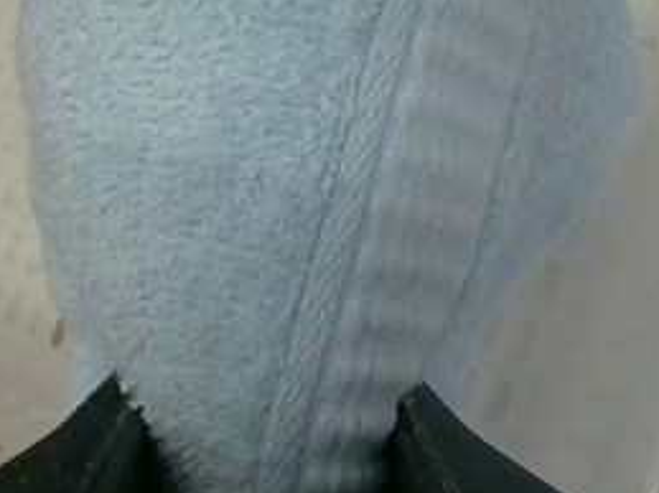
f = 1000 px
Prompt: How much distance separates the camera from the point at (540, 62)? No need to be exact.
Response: 12 cm

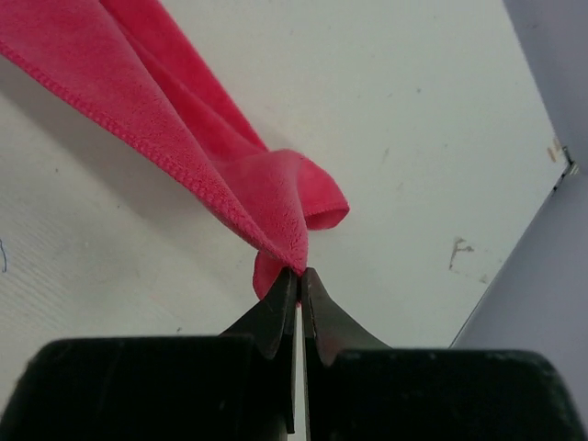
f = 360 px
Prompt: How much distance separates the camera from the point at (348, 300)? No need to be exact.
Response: 39 cm

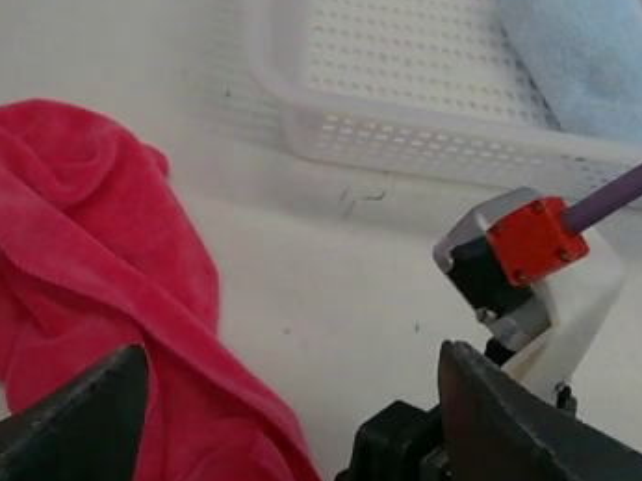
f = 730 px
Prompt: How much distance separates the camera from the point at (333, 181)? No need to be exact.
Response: 47 cm

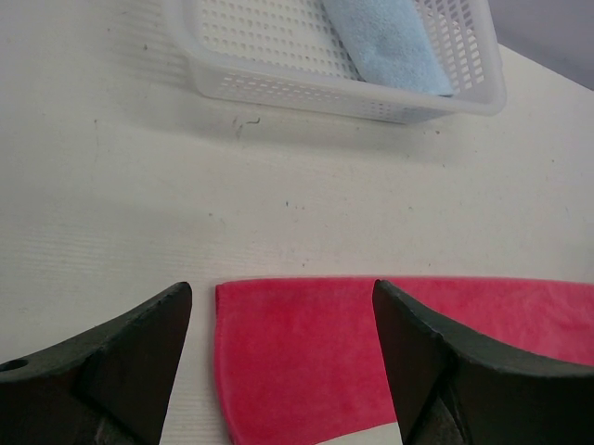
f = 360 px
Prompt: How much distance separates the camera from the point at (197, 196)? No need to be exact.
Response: 33 cm

